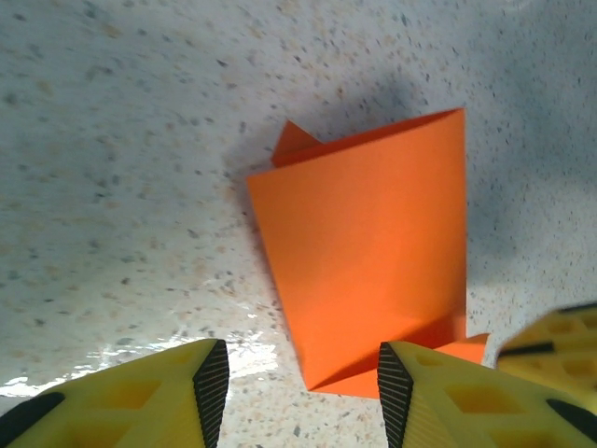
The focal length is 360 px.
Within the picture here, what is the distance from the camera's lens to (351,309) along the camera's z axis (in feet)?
0.508

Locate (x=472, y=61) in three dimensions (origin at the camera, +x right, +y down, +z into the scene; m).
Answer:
(0.095, -0.089, 0.197)

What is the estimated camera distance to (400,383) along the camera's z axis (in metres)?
0.075

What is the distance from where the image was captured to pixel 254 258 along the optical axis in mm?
139

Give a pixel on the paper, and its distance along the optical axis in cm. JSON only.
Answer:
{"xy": [373, 252], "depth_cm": 14.9}

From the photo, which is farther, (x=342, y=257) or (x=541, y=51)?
(x=541, y=51)

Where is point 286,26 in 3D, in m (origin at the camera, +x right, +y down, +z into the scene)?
(-0.004, -0.073, 0.135)

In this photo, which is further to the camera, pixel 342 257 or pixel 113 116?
pixel 342 257

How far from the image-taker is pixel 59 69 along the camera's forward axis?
0.099m

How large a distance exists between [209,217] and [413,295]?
3.90 inches

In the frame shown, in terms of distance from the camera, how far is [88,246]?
108 mm

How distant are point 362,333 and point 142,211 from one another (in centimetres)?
10.5

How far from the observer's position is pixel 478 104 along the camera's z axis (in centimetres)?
20.4

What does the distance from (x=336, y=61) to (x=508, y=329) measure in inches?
8.76

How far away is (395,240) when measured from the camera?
0.151 metres

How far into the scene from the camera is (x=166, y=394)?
0.064 m

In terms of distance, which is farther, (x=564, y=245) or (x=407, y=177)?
(x=564, y=245)
